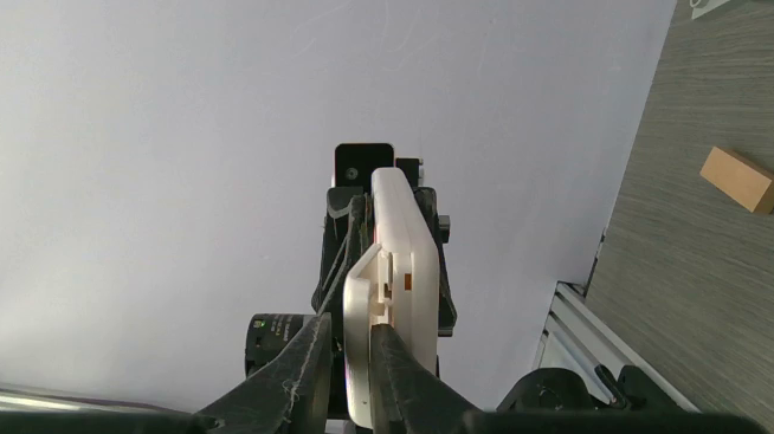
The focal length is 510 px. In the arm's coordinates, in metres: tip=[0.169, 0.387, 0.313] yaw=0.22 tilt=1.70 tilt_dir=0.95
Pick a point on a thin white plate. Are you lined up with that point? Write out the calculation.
Thin white plate: pixel (356, 292)
Spot straight below the gripper: right of the image
Offset right in the image ≈ 0.013 m (measured in the arm's xy plane; from this camera angle, the point appears left of the landing spot)
Offset up in the image ≈ -0.008 m
Image right, in the arm's axes = (cos(yaw), sin(yaw)) = (cos(0.22), sin(0.22)) = (0.976, 0.218)
Image up, in the arm's axes = (-sin(yaw), cos(yaw)) = (-0.218, 0.976)
Move = offset right × image right + offset up × image up = 0.013 × (0.976, 0.218) + (-0.008) × (-0.218, 0.976) = (0.014, -0.005) m
Target = tip + move = (0.169, 0.387) + (0.014, -0.005) = (0.183, 0.382) m
Length of the move = √(0.014² + (-0.005)²) = 0.015 m
Lined up (within 0.02 m)? 0.015 < 0.02, so yes
